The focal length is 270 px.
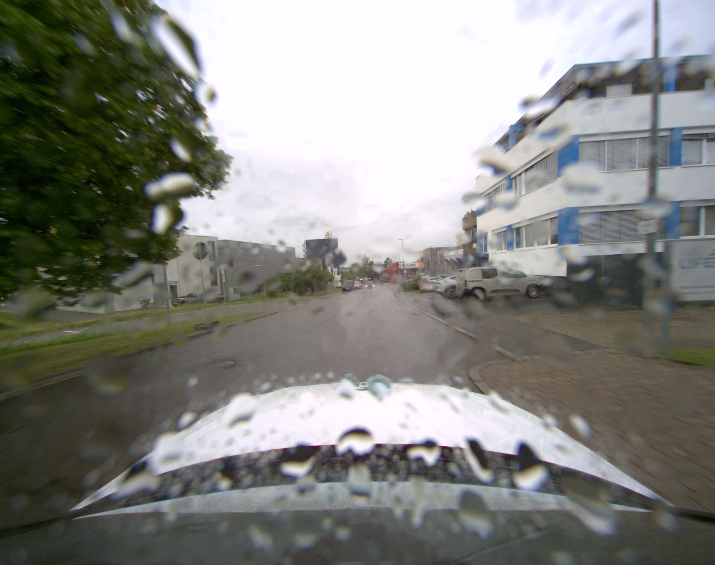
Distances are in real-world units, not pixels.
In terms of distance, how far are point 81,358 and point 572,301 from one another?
16.0 metres

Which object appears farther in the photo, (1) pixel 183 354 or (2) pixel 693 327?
(2) pixel 693 327

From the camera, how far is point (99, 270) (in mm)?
5407

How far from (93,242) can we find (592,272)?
16157 millimetres

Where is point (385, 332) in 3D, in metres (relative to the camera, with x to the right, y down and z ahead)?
(0.68, 1.49, 7.83)

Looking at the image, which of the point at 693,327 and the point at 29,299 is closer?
the point at 29,299

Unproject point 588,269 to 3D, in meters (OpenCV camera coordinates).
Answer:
(9.56, -0.47, 11.31)

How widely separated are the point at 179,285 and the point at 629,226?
132 ft

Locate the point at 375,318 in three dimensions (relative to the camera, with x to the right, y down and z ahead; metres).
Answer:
(0.55, 1.50, 10.84)

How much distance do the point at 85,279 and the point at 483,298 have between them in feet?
46.7

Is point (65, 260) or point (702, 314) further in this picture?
point (702, 314)

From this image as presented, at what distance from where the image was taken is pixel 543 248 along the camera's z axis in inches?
561

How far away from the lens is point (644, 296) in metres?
4.44

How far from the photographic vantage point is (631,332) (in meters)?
6.26

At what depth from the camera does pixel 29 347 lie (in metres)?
7.49

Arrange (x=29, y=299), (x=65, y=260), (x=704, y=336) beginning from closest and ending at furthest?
(x=65, y=260)
(x=29, y=299)
(x=704, y=336)

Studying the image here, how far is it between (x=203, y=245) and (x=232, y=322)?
301cm

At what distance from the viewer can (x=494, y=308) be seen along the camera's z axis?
1070 centimetres

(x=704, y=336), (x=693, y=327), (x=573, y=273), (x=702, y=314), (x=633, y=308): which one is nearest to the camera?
(x=704, y=336)

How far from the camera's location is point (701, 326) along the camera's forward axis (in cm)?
659

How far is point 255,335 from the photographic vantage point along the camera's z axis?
26.2 feet

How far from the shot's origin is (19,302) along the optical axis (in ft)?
16.7

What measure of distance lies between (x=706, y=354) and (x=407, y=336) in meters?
5.29
